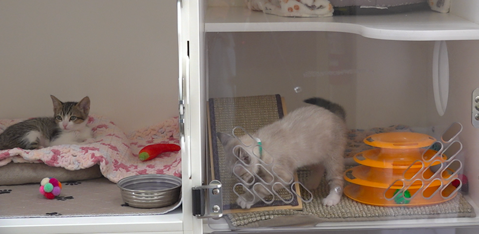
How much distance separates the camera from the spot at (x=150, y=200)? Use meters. 1.492m
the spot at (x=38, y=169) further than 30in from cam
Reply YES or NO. YES
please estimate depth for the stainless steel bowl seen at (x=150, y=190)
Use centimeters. 152.8cm
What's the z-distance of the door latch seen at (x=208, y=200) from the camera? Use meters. 1.420m
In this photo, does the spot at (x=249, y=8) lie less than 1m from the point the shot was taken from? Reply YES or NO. NO
